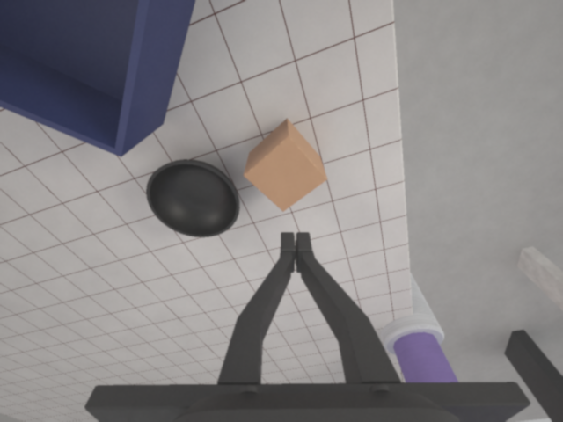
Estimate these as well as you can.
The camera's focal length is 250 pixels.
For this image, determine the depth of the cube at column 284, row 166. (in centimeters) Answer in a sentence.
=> Relative to the camera, the cube at column 284, row 166 sits at a depth of 18.7 cm.
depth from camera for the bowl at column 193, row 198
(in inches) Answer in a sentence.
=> From the lens, the bowl at column 193, row 198 is about 9.9 in away.
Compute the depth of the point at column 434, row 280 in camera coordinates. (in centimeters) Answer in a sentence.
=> The estimated depth of the point at column 434, row 280 from the camera is 147.2 cm.
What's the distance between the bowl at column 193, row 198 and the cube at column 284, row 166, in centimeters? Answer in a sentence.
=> The distance of the bowl at column 193, row 198 from the cube at column 284, row 166 is about 11.4 cm.
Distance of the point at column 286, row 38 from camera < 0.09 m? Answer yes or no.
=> No.
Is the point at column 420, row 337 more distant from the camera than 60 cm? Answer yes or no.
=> No.
